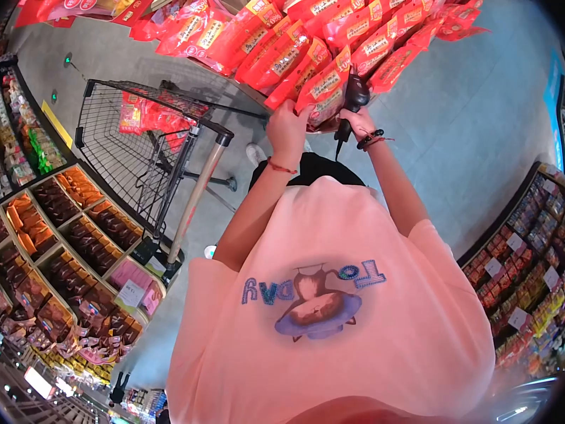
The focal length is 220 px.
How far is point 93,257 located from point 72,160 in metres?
1.311

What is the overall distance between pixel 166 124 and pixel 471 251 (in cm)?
253.1

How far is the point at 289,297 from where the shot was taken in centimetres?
21.3

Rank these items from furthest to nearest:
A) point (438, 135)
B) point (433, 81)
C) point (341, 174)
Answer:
point (438, 135) → point (433, 81) → point (341, 174)

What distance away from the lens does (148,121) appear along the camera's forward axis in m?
0.820

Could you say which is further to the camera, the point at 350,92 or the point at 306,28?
the point at 350,92

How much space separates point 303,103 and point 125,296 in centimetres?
143.0

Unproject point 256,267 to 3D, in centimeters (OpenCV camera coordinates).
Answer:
(-3.1, 6.7, 25.6)

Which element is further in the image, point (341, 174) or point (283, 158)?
point (341, 174)

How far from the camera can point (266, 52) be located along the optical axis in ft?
1.057

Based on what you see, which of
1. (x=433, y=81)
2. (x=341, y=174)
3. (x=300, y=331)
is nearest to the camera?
(x=300, y=331)

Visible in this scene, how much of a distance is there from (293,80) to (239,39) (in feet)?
0.456

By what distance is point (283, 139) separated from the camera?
1.162 ft

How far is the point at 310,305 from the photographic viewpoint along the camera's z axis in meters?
0.200

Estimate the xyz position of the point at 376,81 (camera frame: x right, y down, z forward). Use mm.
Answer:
(189, -258, 348)

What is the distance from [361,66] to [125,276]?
1.630 m

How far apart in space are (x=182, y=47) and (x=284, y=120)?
30.8 cm

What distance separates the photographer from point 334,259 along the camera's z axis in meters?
0.244

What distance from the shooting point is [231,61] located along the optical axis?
34.1cm

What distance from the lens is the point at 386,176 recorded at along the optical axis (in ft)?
1.220

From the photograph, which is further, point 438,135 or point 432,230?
point 438,135

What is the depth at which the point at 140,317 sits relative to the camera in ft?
3.389

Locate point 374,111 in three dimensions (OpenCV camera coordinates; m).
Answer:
(0.576, -0.619, 1.162)
